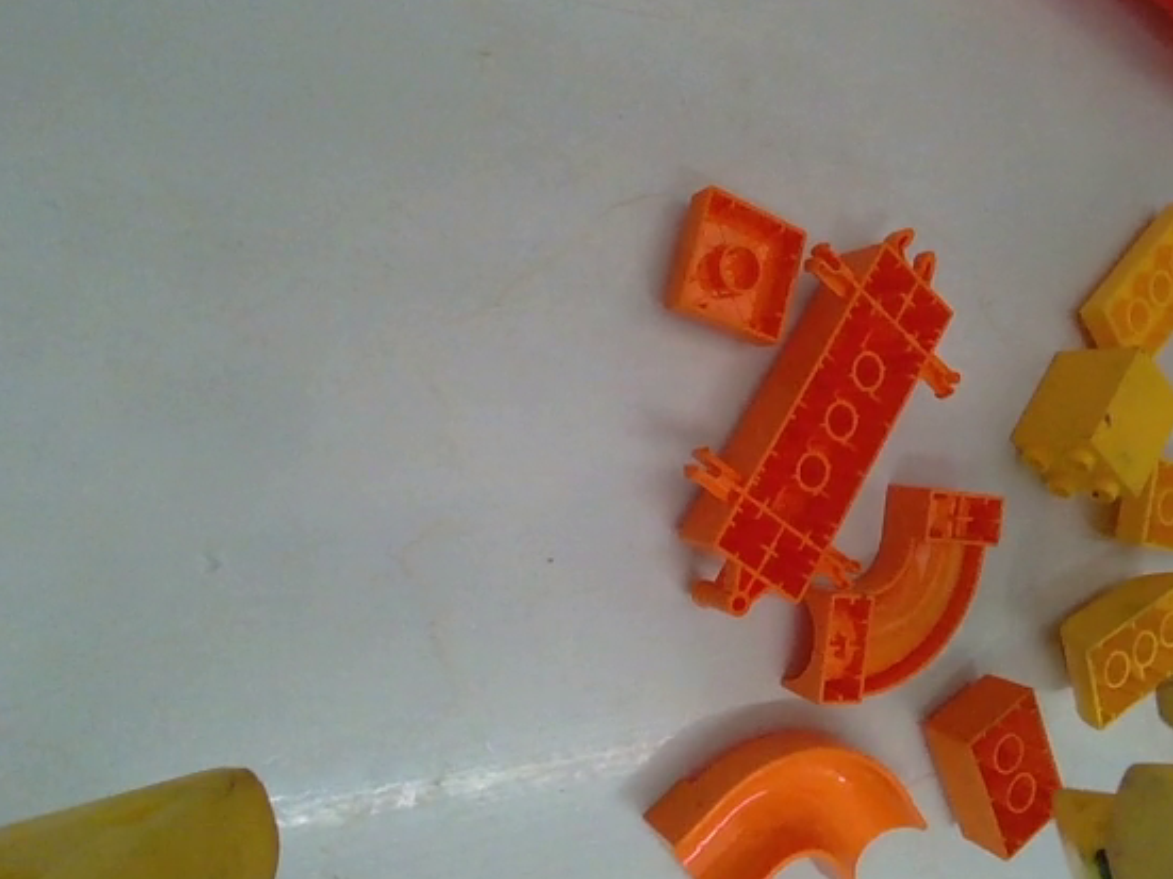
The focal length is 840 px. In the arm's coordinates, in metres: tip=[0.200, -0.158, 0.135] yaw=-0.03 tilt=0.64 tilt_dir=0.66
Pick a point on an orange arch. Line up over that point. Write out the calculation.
Orange arch: at (782, 809)
Where the gripper would land: (437, 623)
Offset right in the picture ≈ 0.092 m
Offset up in the picture ≈ -0.062 m
Picture right, in the arm's axes = (cos(yaw), sin(yaw)) = (cos(-0.03), sin(-0.03)) = (1.000, -0.030)
Picture up, in the arm's axes = (-sin(yaw), cos(yaw)) = (0.030, 1.000)
Move = offset right × picture right + offset up × picture up = 0.092 × (1.000, -0.030) + (-0.062) × (0.030, 1.000) = (0.090, -0.065) m
Goal = tip + move = (0.200, -0.158) + (0.090, -0.065) = (0.290, -0.223) m
Distance to move = √(0.090² + (-0.065)²) = 0.111 m
Lined up to begin with (within 0.02 m)? 0.111 ≥ 0.02, so no
